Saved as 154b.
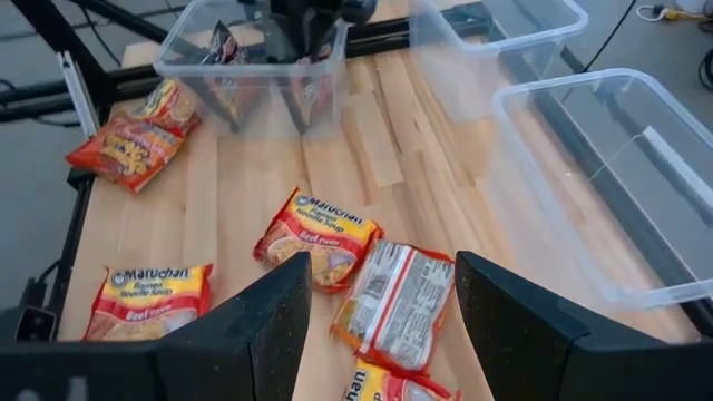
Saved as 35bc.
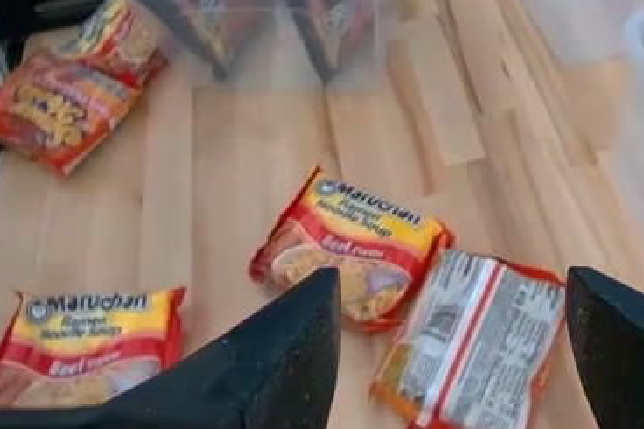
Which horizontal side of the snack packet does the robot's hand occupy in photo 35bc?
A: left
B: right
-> B
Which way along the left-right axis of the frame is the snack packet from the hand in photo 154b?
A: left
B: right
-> A
